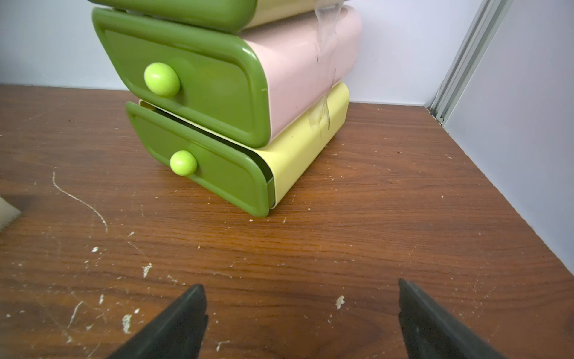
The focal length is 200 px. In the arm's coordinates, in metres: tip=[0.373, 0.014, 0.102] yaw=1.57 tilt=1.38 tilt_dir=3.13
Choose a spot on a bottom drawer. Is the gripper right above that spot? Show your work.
Bottom drawer: at (201, 180)
Spot straight below the gripper: (289, 349)
Gap right in the image ≈ -0.105 m
Gap up in the image ≈ 0.134 m
Image right, in the arm's axes = (cos(yaw), sin(yaw)) = (cos(1.57), sin(1.57)) = (0.001, 1.000)
Image up, in the arm's axes = (-sin(yaw), cos(yaw)) = (-1.000, 0.001)
Move = gap right × image right + gap up × image up = -0.105 × (0.001, 1.000) + 0.134 × (-1.000, 0.001) = (-0.134, -0.105) m
Target = tip + move = (0.373, 0.014) + (-0.134, -0.105) = (0.239, -0.091) m
Distance to move = √((-0.134)² + (-0.105)²) = 0.170 m
Lined up (within 0.02 m)? 0.170 ≥ 0.02, so no
